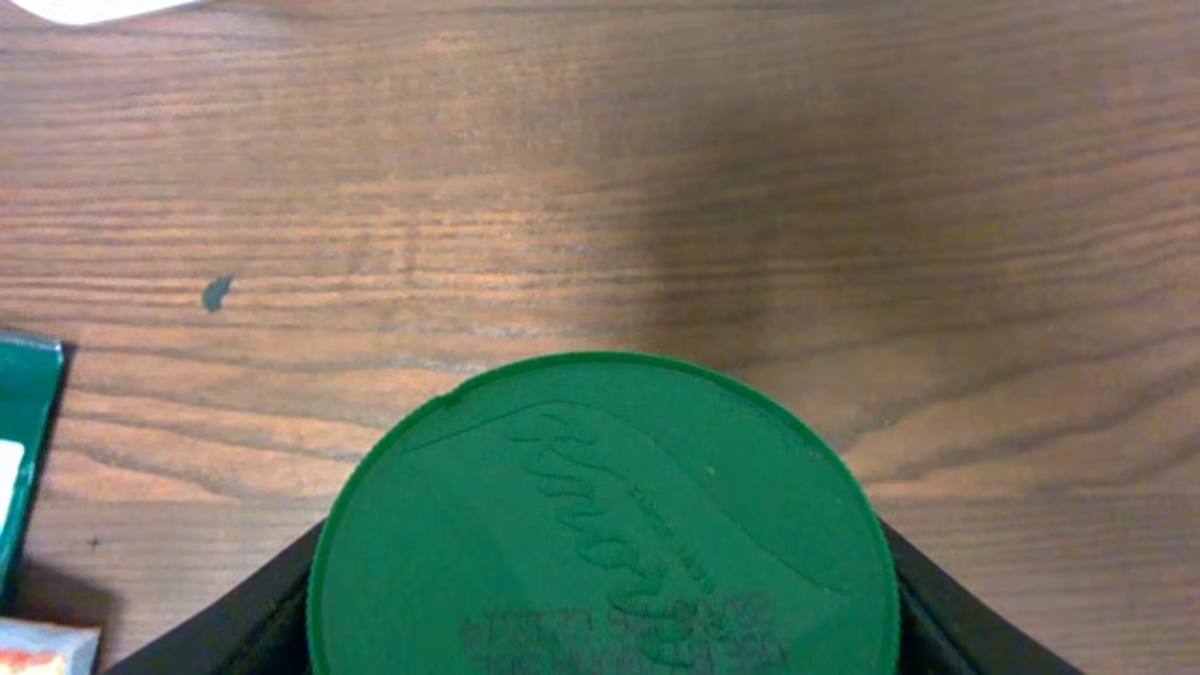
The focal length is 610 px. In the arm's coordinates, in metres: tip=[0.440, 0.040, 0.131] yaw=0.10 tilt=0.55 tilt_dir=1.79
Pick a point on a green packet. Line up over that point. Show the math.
Green packet: pixel (30, 355)
Going straight down, the gripper lands at: (593, 558)
Offset right in the image ≈ -0.242 m
Offset up in the image ≈ 0.043 m
Image right, in the arm's axes = (cos(yaw), sin(yaw)) = (cos(0.10), sin(0.10)) = (0.995, 0.100)
Image up, in the arm's axes = (-sin(yaw), cos(yaw)) = (-0.100, 0.995)
Move = offset right × image right + offset up × image up = -0.242 × (0.995, 0.100) + 0.043 × (-0.100, 0.995) = (-0.245, 0.019) m
New position = tip + move = (0.440, 0.040) + (-0.245, 0.019) = (0.195, 0.059) m
Distance to move = √((-0.245)² + 0.019²) = 0.246 m
Lined up before moving (within 0.02 m)? 0.246 ≥ 0.02, so no
